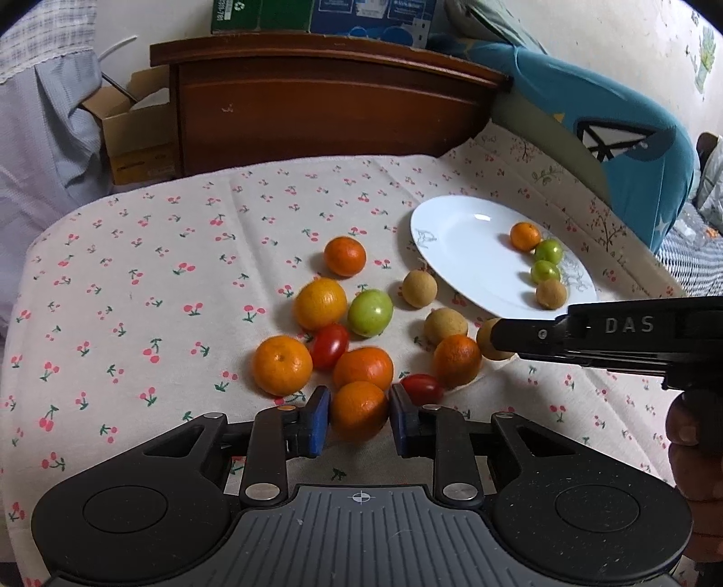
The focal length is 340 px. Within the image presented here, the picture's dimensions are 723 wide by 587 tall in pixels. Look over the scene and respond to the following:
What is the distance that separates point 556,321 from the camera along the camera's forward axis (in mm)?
146

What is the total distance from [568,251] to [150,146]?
0.624 metres

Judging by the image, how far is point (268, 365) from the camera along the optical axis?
0.557ft

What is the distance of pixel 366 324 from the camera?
20.9cm

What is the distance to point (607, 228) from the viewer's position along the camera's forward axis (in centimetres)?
31.2

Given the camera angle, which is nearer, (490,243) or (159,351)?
(159,351)

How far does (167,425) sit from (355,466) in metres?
0.105

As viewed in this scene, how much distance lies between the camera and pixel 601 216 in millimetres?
316

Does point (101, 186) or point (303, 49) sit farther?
point (101, 186)

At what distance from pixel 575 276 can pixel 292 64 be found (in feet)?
1.329

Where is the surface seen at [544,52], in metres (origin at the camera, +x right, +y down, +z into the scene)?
(0.335, -0.480, 0.414)

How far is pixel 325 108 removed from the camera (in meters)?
0.379

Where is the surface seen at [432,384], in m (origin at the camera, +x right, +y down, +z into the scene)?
(0.040, 0.042, 0.187)

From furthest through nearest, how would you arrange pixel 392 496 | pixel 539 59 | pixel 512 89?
pixel 512 89
pixel 539 59
pixel 392 496

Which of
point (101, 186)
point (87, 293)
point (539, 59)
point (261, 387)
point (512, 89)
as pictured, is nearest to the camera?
point (261, 387)

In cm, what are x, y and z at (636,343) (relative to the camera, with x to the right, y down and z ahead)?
(9.9, 1.2, 9.2)

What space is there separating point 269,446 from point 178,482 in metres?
0.026

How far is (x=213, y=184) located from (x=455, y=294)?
0.889 feet

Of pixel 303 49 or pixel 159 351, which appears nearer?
pixel 159 351

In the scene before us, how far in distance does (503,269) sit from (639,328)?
0.217 meters

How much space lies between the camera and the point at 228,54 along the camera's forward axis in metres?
0.273

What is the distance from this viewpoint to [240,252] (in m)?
0.257

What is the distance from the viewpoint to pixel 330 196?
0.338 m
